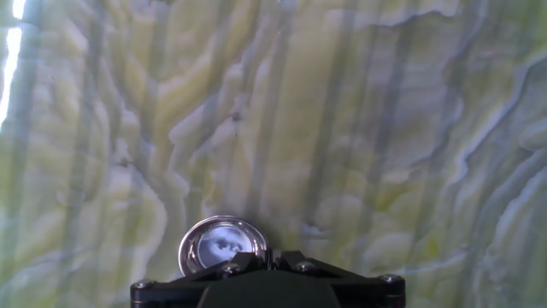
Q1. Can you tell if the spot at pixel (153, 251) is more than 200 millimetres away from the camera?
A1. Yes.

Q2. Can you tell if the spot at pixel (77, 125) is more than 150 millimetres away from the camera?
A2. Yes.

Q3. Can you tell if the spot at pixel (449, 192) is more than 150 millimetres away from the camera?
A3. Yes.

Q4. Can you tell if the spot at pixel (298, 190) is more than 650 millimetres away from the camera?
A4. No.

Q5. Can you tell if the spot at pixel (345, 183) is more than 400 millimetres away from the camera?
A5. No.

